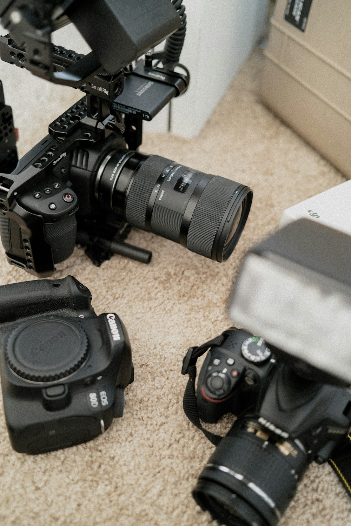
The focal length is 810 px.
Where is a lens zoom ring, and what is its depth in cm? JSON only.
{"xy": [209, 214], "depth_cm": 73.3}
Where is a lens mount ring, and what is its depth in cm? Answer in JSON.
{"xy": [110, 175], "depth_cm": 75.1}
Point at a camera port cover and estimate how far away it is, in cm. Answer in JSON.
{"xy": [47, 349], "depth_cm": 64.1}
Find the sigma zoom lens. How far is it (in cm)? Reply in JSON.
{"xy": [173, 201], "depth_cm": 74.3}
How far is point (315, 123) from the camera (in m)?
0.914
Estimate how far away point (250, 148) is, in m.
0.943
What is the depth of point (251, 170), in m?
0.913
